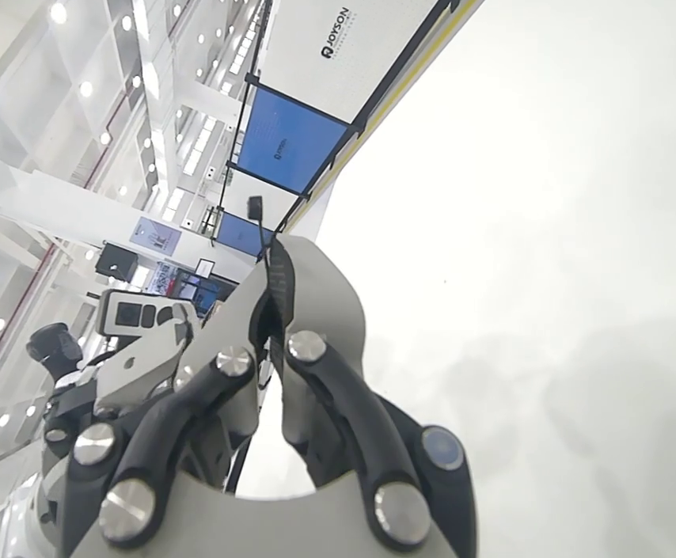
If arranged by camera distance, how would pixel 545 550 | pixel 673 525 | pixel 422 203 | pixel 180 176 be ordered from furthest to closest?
pixel 180 176 → pixel 422 203 → pixel 545 550 → pixel 673 525

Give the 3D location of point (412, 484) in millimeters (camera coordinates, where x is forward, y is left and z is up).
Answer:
(66, -12, -35)

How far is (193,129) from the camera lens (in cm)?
575.6

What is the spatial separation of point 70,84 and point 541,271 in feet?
19.858

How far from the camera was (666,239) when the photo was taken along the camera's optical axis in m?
0.153

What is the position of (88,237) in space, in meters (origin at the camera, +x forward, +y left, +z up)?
(3.828, 2.998, 0.516)

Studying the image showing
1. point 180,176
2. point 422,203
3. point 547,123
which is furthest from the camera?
point 180,176

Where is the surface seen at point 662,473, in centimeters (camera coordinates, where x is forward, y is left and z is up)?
(12.9, -9.7, -5.9)

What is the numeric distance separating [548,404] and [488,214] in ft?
0.406

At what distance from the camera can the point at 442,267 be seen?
10.67 inches

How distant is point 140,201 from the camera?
582.0 centimetres

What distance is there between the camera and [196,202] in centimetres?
583.4

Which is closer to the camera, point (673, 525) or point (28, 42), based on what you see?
point (673, 525)

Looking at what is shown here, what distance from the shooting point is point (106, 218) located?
388.0cm

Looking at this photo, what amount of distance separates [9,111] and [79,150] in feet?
4.208

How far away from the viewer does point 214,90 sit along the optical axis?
567.2cm

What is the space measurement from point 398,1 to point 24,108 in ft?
15.131

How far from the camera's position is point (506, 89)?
280 mm

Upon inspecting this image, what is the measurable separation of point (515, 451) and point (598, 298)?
7.3 cm

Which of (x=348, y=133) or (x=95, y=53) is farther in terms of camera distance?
(x=95, y=53)

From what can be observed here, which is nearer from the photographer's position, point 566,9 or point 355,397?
point 355,397

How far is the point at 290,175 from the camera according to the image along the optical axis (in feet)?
12.648

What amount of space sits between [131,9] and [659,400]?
692.6 cm
